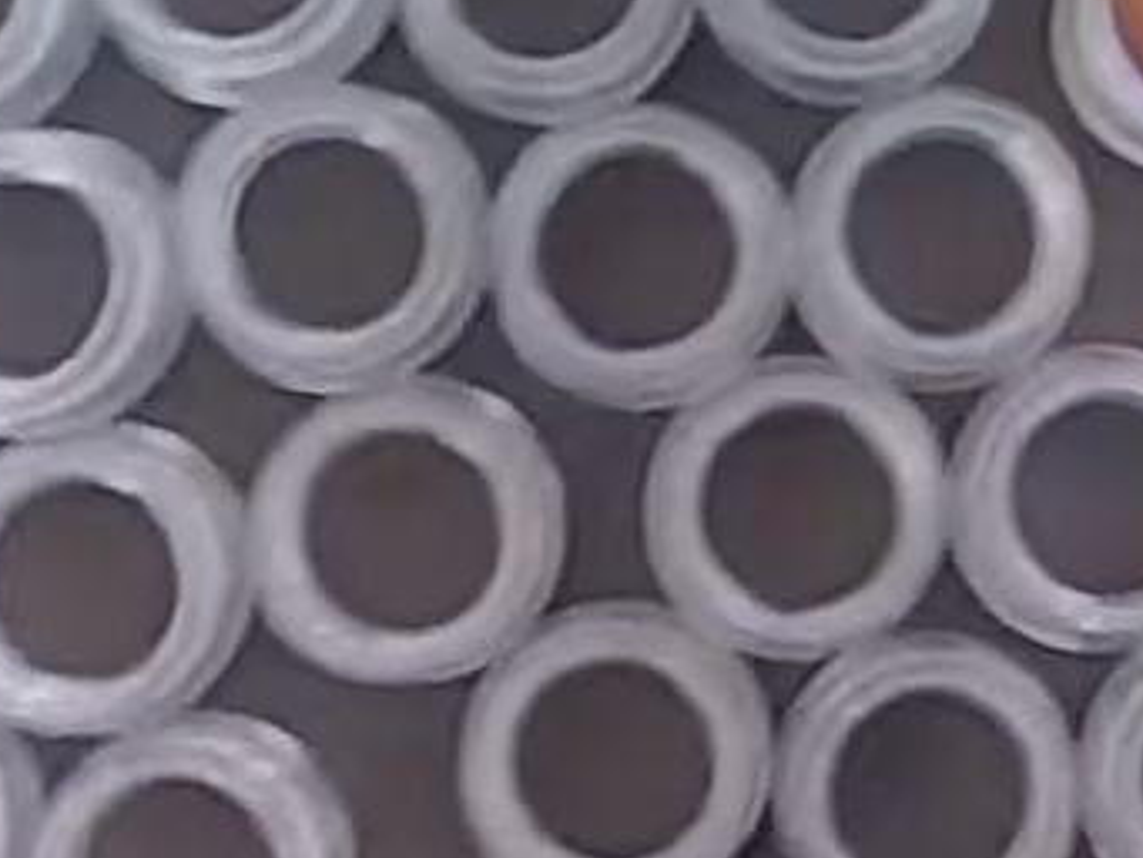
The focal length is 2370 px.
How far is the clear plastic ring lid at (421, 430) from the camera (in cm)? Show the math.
Endpoints: (245, 534), (567, 534)
True size ≈ 7.0 cm
Size in the image = 567 - 245 = 322 px
Depth = focal length × true size / size in the image = 2370 × 7.0 / 322 = 51.5 cm
